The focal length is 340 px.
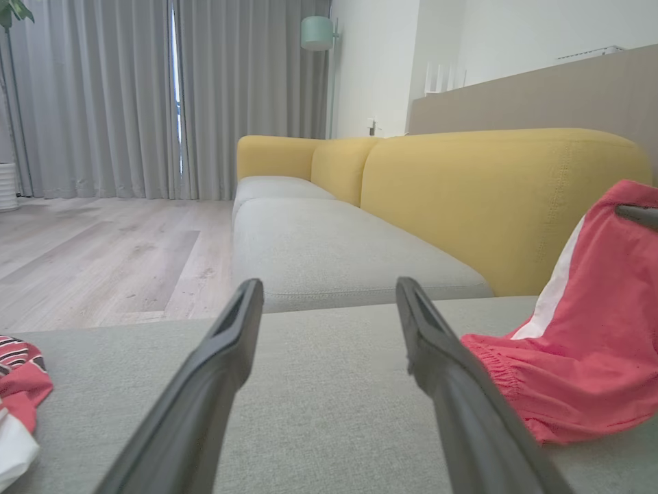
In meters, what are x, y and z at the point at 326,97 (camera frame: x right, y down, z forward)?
(-0.026, -1.587, 3.608)

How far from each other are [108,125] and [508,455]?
3933mm

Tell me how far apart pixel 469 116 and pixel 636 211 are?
1257 mm

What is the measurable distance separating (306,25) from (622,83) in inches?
108.70

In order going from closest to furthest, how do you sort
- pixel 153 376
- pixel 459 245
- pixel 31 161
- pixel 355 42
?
pixel 153 376
pixel 459 245
pixel 355 42
pixel 31 161

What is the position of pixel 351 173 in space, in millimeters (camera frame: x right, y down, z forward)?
(122, -392, 1807)

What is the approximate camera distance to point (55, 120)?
303.6 centimetres

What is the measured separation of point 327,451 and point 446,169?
94.5 cm

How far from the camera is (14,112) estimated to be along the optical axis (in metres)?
2.932

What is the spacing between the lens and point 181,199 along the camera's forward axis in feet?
11.418

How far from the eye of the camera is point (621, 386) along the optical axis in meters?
0.248

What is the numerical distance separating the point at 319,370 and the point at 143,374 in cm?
16.4

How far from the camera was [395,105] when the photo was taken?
6.646ft

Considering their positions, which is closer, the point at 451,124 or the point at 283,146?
the point at 451,124

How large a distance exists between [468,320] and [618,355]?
18.6 centimetres

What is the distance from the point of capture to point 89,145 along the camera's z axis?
10.398ft

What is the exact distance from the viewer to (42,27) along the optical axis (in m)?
2.840

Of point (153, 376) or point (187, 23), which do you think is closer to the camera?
point (153, 376)

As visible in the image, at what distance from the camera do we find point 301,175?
282.9 centimetres

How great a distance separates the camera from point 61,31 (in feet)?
9.475

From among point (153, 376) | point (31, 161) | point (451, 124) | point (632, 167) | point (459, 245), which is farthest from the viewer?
point (31, 161)

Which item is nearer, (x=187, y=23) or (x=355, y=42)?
(x=355, y=42)

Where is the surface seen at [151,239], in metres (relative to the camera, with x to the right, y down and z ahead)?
(-1.080, -0.044, 2.030)
